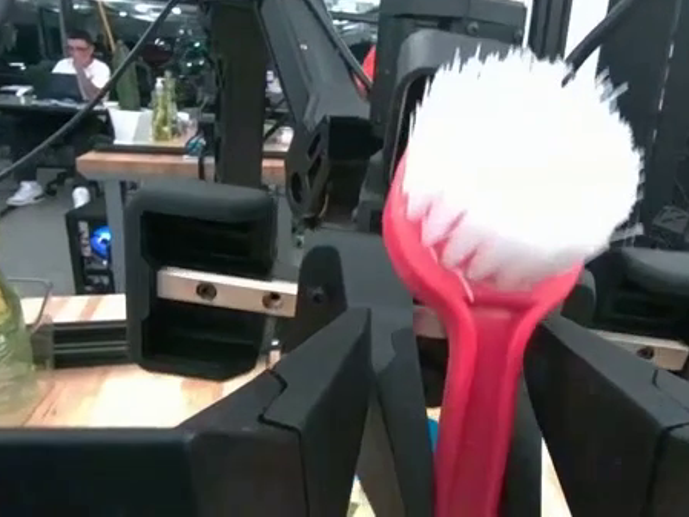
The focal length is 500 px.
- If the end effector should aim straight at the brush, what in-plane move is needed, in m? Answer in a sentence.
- Getting the TCP in line with the brush takes 0.007 metres right and 0.035 metres up.
